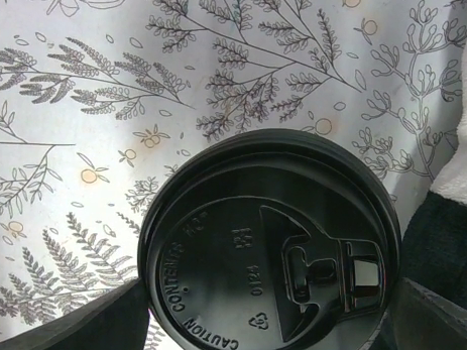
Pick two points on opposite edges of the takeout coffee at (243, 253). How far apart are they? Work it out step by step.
Physical size: about 8.7 cm
Edge pixels: (137, 253), (400, 253)
Size in the image = 400 - 137 = 263 px
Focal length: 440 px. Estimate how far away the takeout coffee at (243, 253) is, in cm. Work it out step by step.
Depth = focal length * physical size / size in the image = 440 * 8.7 / 263 = 14.6 cm
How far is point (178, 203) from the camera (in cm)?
13.5
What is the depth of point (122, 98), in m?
0.232
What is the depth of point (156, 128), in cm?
23.8
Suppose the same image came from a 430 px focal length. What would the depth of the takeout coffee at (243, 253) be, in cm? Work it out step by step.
Depth = focal length * physical size / size in the image = 430 * 8.7 / 263 = 14.2 cm
